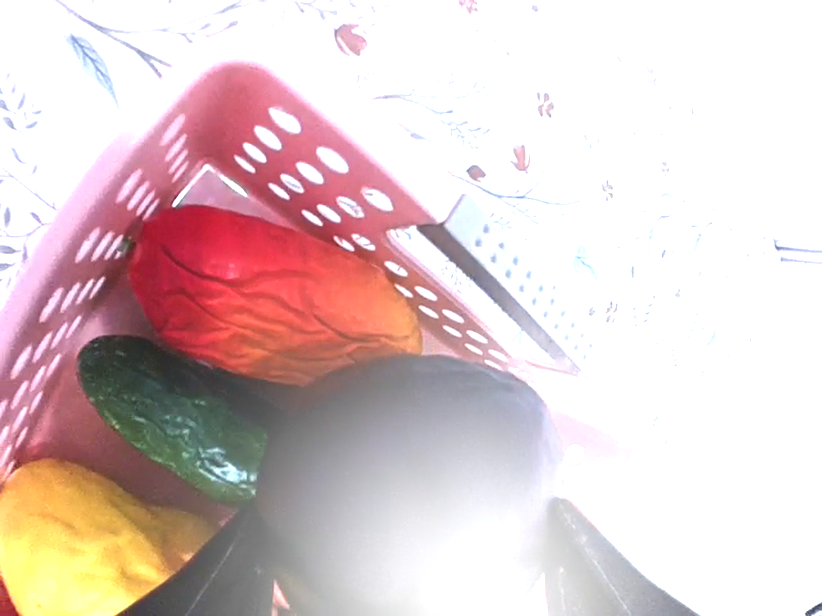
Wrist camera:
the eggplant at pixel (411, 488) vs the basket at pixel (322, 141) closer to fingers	The eggplant
